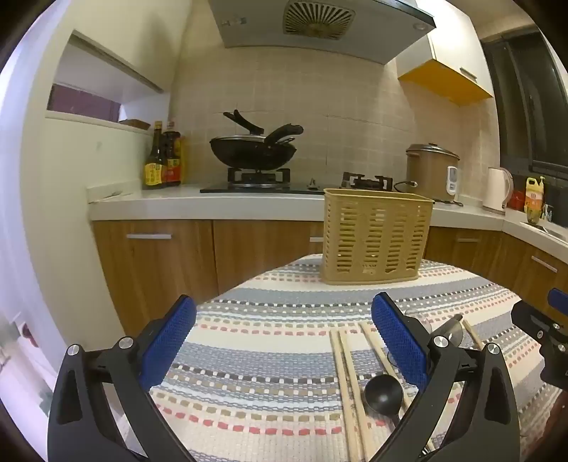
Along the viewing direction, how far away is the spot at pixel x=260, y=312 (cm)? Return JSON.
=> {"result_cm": 27.7}
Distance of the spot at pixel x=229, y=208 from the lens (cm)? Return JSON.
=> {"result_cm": 47.1}
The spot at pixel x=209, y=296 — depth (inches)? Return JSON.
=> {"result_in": 21.7}
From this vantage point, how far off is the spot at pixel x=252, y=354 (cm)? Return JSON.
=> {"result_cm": 20.6}
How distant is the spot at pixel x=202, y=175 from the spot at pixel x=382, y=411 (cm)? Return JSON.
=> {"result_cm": 110.2}
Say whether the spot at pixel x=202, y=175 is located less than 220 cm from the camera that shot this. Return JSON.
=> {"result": true}
